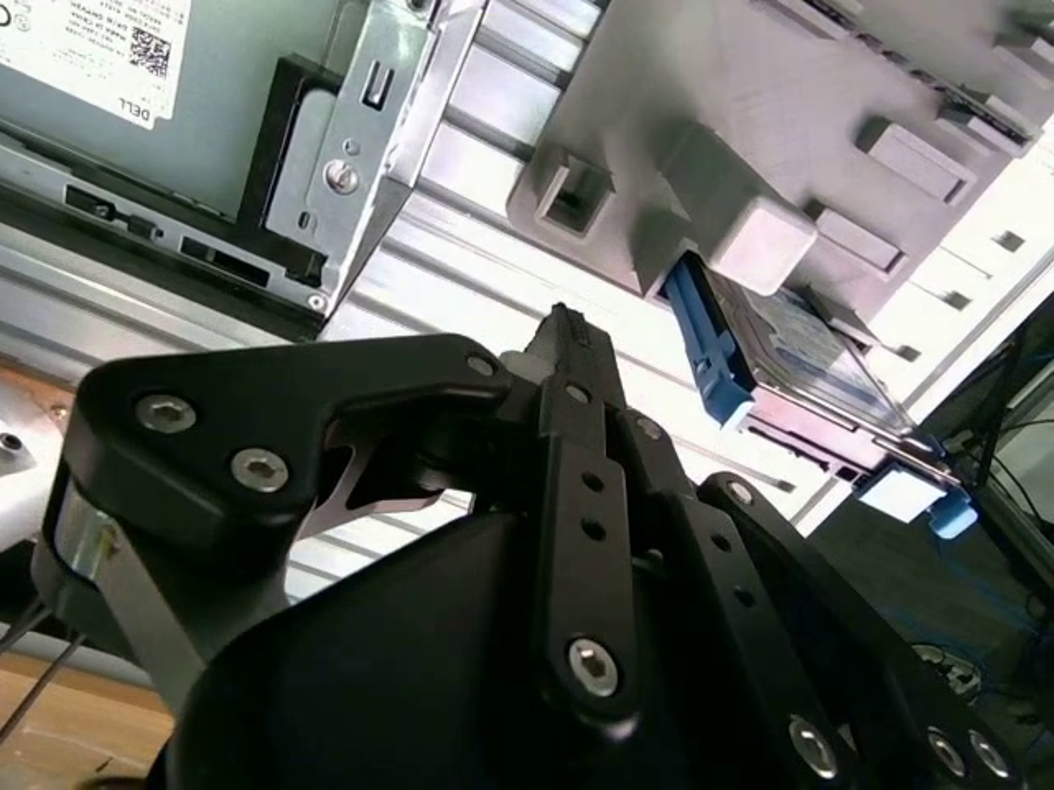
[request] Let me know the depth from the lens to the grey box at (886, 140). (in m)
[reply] ~0.313 metres
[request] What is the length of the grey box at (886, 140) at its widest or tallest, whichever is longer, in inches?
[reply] ~2.5 inches
